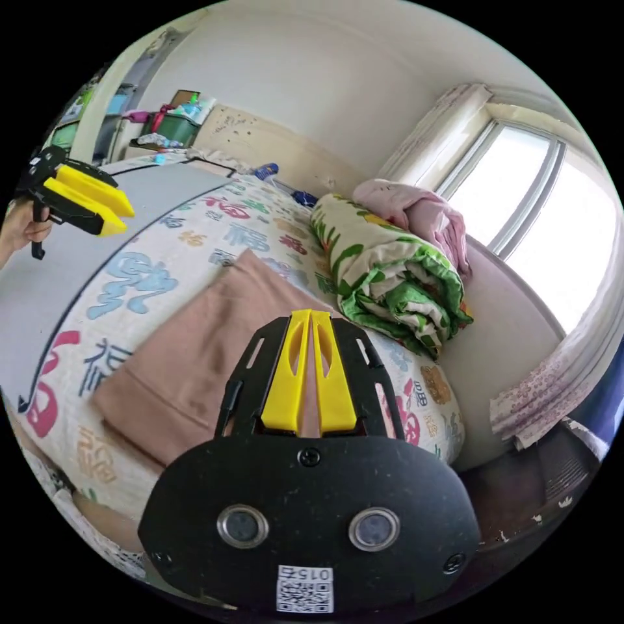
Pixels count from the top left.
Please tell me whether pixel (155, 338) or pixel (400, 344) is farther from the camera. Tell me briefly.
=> Given pixel (155, 338) and pixel (400, 344), the farther one from the lens is pixel (400, 344).
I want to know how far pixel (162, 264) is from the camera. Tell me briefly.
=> From the lens, pixel (162, 264) is about 33.3cm away.
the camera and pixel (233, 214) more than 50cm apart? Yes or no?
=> Yes
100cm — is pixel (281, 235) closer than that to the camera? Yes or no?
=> Yes
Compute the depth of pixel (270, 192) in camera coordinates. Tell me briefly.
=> Pixel (270, 192) sits 146.5cm from the camera.
